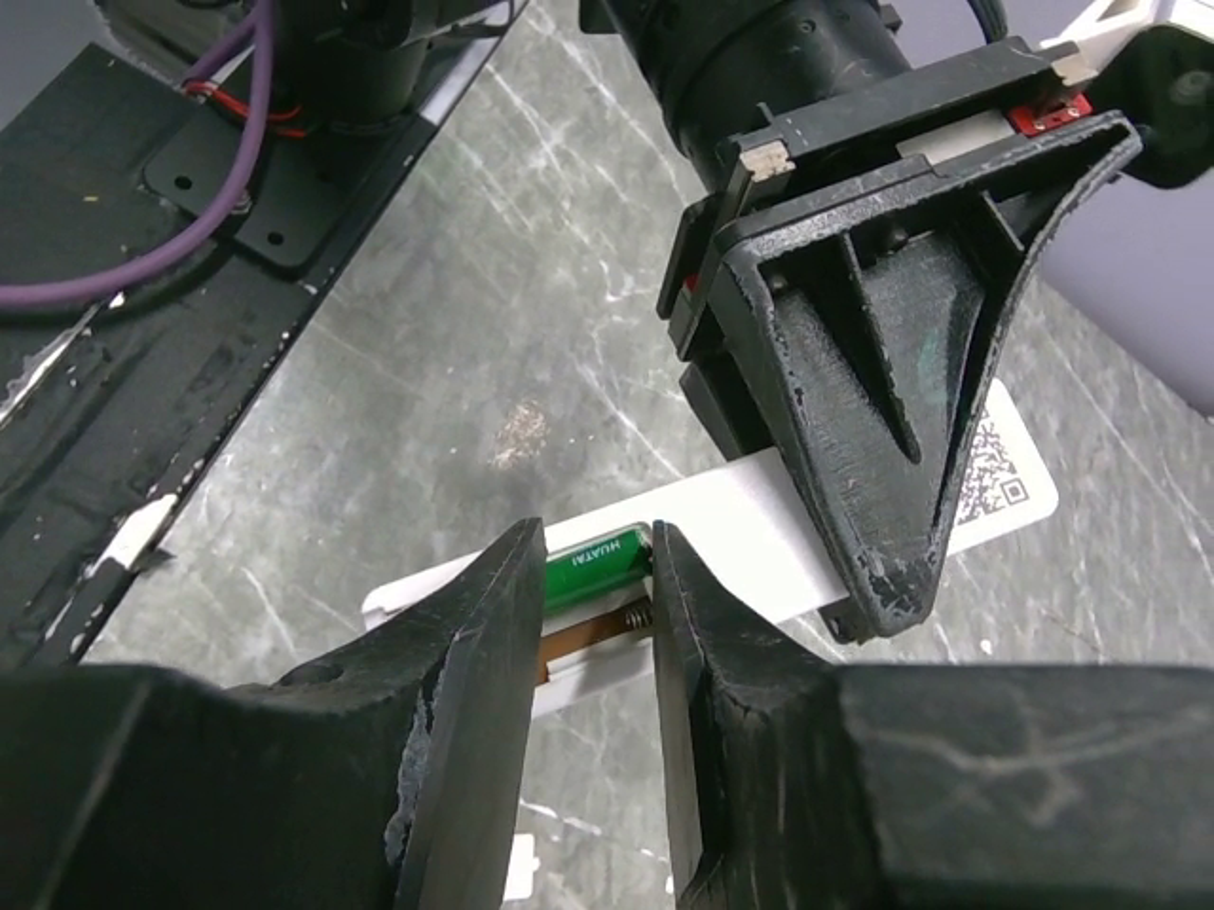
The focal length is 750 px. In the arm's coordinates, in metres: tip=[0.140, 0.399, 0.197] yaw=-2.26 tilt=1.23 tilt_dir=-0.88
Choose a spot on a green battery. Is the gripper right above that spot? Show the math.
Green battery: pixel (604, 558)
Going straight down, the gripper lands at: (591, 544)
Error right in the picture ≈ 0.003 m
Error up in the picture ≈ -0.002 m
Picture right, in the arm's axes = (cos(yaw), sin(yaw)) = (cos(-2.26), sin(-2.26)) = (-0.636, -0.772)
Picture up, in the arm's axes = (-sin(yaw), cos(yaw)) = (0.772, -0.636)
Move = error right × picture right + error up × picture up = 0.003 × (-0.636, -0.772) + (-0.002) × (0.772, -0.636) = (-0.003, -0.001) m
New position = tip + move = (0.140, 0.399) + (-0.003, -0.001) = (0.137, 0.398) m
Distance to move = √((-0.003)² + (-0.001)²) = 0.003 m
Lined up (within 0.02 m)? 0.003 < 0.02, so yes
